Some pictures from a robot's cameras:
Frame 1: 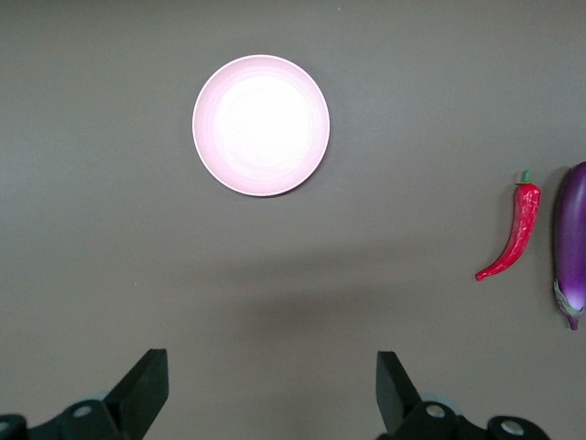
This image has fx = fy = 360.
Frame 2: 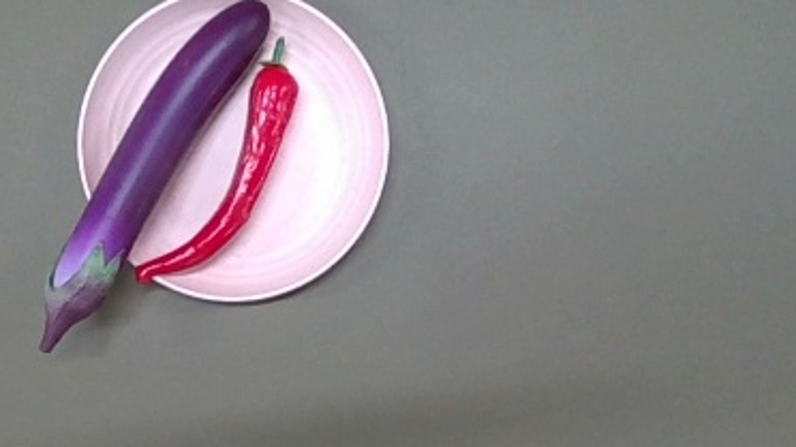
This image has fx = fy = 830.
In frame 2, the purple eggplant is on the left.
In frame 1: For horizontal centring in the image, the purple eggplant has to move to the left.
